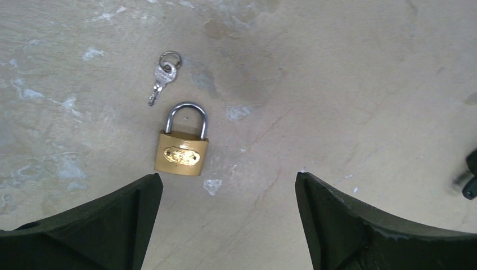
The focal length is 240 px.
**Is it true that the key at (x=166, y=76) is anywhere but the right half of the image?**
yes

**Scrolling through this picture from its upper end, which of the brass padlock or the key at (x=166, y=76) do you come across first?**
the key

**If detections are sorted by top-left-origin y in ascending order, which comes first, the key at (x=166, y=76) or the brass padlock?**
the key

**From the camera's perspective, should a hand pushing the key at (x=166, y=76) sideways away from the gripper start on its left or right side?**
right

